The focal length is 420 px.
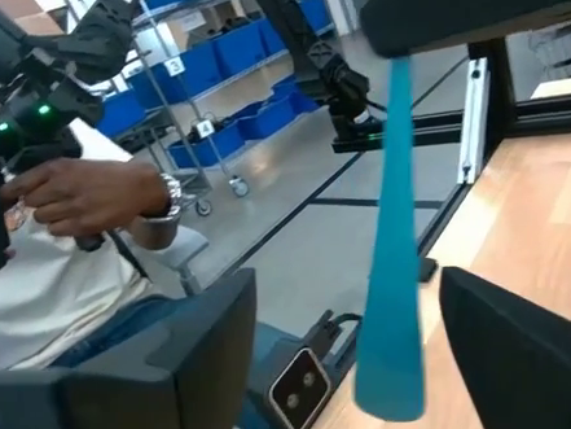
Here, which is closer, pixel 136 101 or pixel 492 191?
pixel 492 191

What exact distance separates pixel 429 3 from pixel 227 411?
0.090 meters

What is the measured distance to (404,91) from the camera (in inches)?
3.87

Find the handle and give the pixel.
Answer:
(395, 119)

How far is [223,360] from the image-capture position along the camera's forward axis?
0.078 meters

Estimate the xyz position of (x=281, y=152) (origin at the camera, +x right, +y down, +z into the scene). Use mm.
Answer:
(-31, -585, 3956)

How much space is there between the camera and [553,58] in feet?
6.809

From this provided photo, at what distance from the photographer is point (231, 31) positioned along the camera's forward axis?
9.144 ft

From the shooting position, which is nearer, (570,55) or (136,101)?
(570,55)

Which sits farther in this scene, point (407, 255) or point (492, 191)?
point (492, 191)

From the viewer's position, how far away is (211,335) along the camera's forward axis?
0.072 metres

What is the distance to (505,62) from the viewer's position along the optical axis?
46.0 cm

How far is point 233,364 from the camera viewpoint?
8.5cm

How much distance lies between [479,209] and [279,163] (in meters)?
3.328

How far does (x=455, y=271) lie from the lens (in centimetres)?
10.0

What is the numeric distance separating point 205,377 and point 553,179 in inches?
16.79

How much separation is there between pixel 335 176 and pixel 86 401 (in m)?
2.912

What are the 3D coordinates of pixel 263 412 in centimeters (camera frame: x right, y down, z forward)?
(-1.4, 12.7, 27.0)
